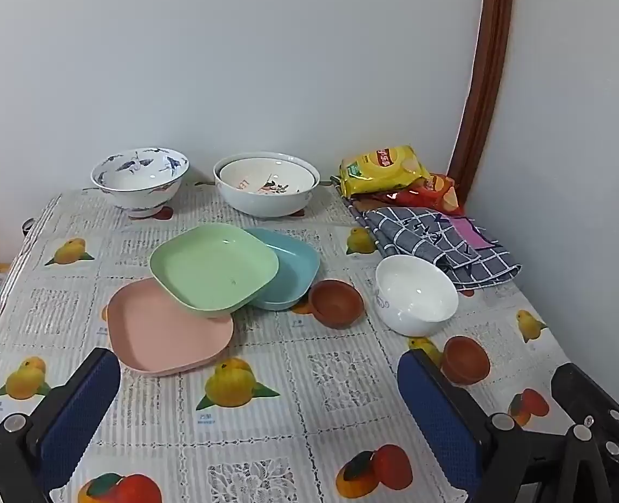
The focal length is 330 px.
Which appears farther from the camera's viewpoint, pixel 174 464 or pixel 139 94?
pixel 139 94

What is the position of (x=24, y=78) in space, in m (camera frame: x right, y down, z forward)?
(-0.538, -0.351, 0.401)

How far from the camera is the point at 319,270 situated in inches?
19.57

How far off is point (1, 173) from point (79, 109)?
0.25 m

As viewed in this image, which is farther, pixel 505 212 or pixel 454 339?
pixel 505 212

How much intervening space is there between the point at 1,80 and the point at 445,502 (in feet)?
3.17

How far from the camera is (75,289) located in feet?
1.22

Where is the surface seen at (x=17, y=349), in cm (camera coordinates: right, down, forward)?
(-35.1, 12.2, 27.5)

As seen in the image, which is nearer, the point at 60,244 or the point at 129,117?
the point at 60,244

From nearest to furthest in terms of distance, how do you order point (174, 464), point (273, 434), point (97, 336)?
point (174, 464)
point (273, 434)
point (97, 336)

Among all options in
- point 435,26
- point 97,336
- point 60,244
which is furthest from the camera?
point 435,26

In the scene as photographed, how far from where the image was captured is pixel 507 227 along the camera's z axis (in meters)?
0.71

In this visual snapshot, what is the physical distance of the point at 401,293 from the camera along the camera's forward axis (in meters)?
0.46

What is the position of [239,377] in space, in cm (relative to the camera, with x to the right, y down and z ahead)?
(-7.2, 13.6, 33.4)

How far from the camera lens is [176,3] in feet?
1.44

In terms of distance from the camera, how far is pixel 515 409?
0.34m

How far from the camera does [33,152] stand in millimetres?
493

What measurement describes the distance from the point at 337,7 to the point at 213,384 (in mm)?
677

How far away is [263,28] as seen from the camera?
52.1cm

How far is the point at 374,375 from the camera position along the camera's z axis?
1.203 feet

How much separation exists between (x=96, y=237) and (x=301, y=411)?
0.42 meters

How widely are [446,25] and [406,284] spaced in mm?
614

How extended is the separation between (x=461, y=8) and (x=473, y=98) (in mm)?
231
